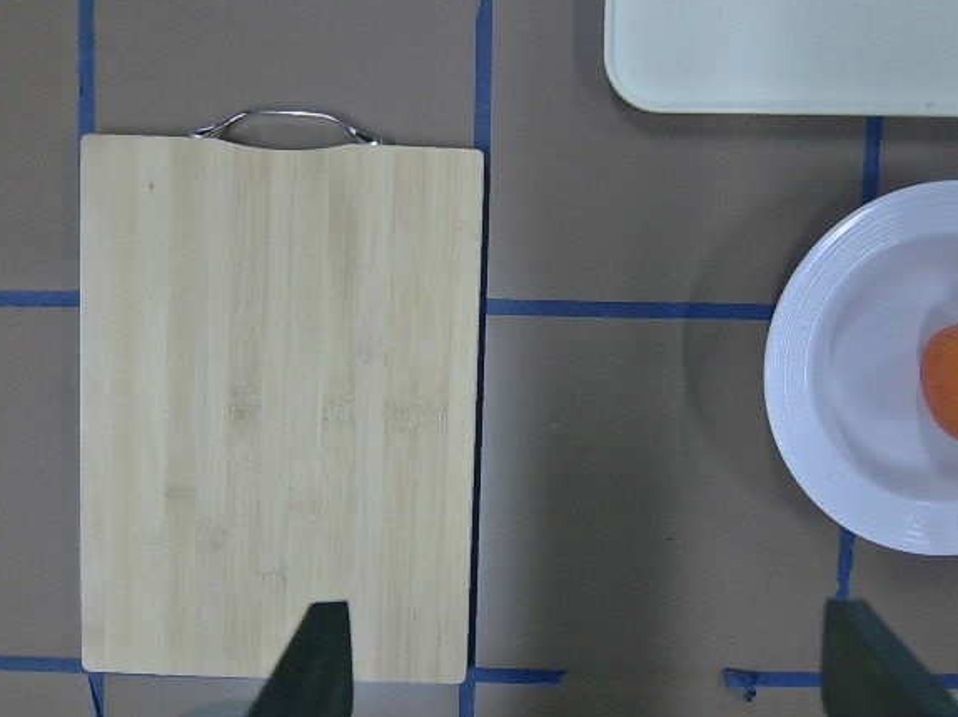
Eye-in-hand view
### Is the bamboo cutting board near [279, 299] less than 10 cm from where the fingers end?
no

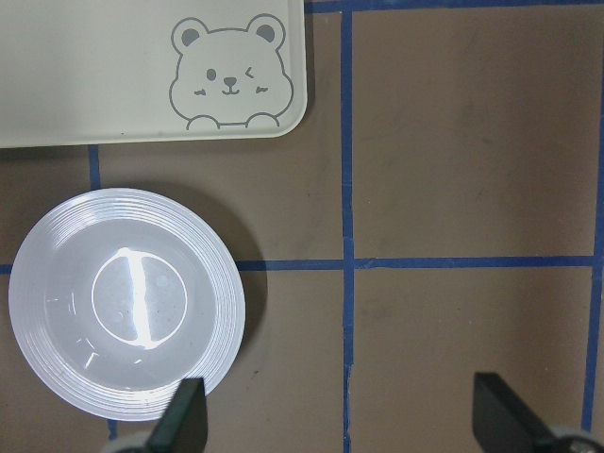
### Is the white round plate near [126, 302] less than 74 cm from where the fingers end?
yes

